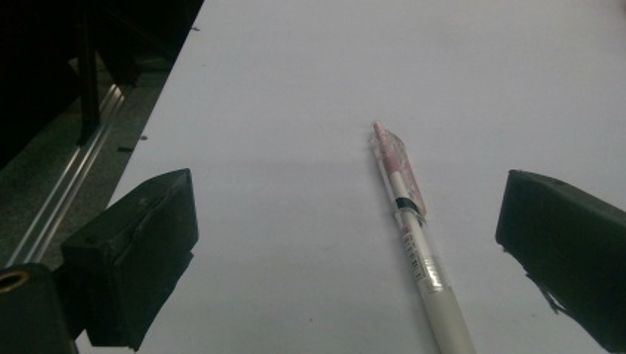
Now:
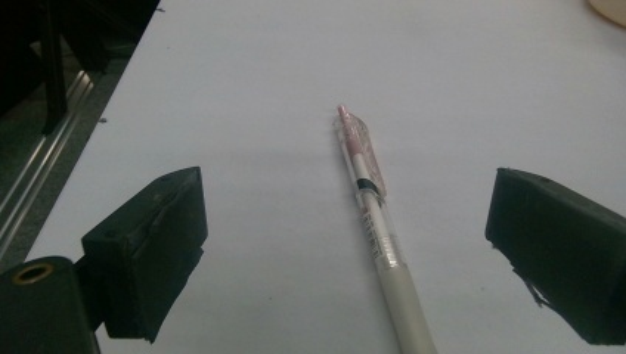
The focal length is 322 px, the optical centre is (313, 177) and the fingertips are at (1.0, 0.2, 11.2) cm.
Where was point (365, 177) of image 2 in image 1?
[404, 196]
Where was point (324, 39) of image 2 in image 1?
[355, 52]
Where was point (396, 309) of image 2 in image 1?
[442, 335]
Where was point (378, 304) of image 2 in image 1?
[422, 329]
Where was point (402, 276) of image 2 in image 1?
[447, 300]
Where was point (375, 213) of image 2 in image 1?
[417, 233]
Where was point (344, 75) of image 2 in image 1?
[378, 90]
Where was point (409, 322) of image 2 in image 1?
[457, 349]
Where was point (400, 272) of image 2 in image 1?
[445, 296]
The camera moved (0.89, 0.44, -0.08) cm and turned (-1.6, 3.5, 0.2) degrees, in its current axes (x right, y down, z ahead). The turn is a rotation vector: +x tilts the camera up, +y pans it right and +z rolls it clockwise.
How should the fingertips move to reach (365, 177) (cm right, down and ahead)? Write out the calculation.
Same point in image 1: (404, 196)
Lens distortion: small
Corrected for the turn = (404, 196) rotated by (1.6, -3.5, -0.2) degrees = (383, 186)
Parallax in x = 383 - 365 = 18 px
Pixels from centre = 383 - 313 = 70 px
Depth = (focal length × move right - pixels from centre × move ahead) / parallax = (322 × 0.89 - 70 × (-0.08)) / 18 = (286.58 - (-5.6)) / 18 = 292.18 / 18 = 16.2 cm
Right of the camera = (x - centre x) × depth / focal length = (365 - 313) × 16.2 / 322 = 2.6 cm
Down from the camera = (y - centre y) × depth / focal length = (177 - 177) × 16.2 / 322 = 0.0 cm
Offset = (right, down, depth) - fingertips = (2.6, 0.0, 16.2) - (1.0, 0.2, 11.2) = (1.6, -0.2, 5.0) cm
Between the fingers? no
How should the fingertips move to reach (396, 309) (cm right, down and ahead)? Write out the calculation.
Same point in image 1: (442, 335)
Lens distortion: small
Corrected for the turn = (442, 335) rotated by (1.6, -3.5, -0.2) degrees = (419, 320)
Parallax in x = 419 - 396 = 23 px
Pixels from centre = 419 - 313 = 106 px
Depth = (focal length × move right - pixels from centre × move ahead) / parallax = (322 × 0.89 - 106 × (-0.08)) / 23 = (286.58 - (-8.48)) / 23 = 295.06 / 23 = 12.8 cm
Right of the camera = (x - centre x) × depth / focal length = (396 - 313) × 12.8 / 322 = 3.3 cm
Down from the camera = (y - centre y) × depth / focal length = (309 - 177) × 12.8 / 322 = 5.2 cm
Offset = (right, down, depth) - fingertips = (3.3, 5.2, 12.8) - (1.0, 0.2, 11.2) = (2.3, 5.0, 1.6) cm
Between the fingers? no
